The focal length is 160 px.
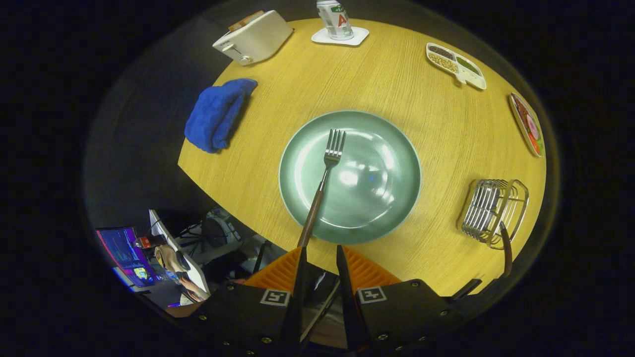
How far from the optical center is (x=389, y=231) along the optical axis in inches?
7.73

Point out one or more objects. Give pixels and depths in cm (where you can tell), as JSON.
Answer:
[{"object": "green plate", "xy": [397, 148], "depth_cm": 21.0}, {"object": "yellow table", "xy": [377, 74], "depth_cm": 22.2}, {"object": "toaster", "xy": [253, 37]}, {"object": "brown handle", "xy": [507, 253]}]

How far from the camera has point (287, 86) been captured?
0.274 meters

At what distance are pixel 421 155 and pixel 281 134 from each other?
239 mm

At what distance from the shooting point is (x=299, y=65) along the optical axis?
0.266 meters

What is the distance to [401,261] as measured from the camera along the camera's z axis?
0.698 feet

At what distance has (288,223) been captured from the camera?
0.885 ft

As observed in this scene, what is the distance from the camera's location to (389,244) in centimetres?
22.1

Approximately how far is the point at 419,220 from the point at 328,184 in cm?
15.5

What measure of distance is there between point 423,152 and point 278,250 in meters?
1.177

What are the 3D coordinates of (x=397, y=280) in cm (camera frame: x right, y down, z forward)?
(4.8, 6.9, 7.7)

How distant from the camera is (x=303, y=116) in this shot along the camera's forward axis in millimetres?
264

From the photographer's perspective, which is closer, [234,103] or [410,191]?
[410,191]

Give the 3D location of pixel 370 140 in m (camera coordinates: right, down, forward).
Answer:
(0.072, -0.075, 0.224)

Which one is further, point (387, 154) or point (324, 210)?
point (324, 210)

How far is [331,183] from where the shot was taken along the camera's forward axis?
24.2 cm

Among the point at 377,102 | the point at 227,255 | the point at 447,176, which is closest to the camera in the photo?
the point at 447,176

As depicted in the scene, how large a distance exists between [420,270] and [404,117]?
0.291 m
